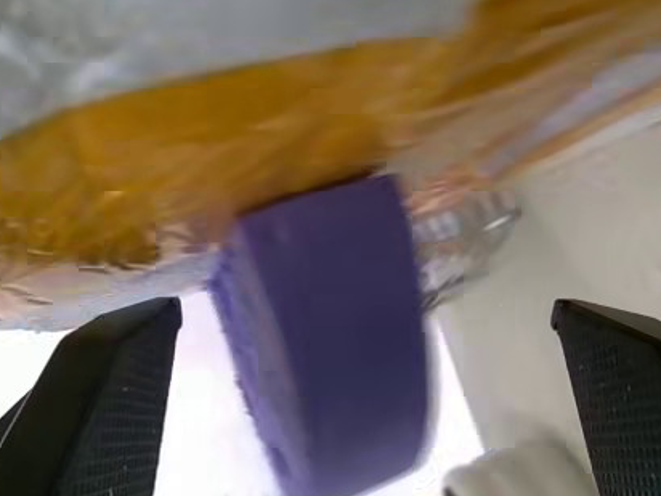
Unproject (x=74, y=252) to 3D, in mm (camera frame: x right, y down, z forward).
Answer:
(-38, 1, 92)

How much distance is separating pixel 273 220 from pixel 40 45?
3.4 centimetres

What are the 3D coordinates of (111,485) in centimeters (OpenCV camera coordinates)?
(-2.5, 2.7, 7.0)

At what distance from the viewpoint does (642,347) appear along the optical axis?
0.081m

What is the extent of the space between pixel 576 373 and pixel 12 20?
91mm

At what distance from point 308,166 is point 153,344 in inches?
1.24

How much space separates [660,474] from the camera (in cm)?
7.6

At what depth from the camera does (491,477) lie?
0.380 metres

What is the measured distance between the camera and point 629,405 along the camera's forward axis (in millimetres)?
84

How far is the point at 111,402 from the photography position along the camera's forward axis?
0.071 metres

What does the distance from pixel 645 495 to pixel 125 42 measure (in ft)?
0.264

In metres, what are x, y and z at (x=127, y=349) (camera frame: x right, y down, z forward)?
(-0.025, 0.012, 0.076)

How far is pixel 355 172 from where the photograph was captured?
0.083 metres

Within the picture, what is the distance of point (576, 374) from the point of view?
0.332 feet

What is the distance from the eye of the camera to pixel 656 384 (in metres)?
0.078

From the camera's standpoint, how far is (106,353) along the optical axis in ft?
0.241
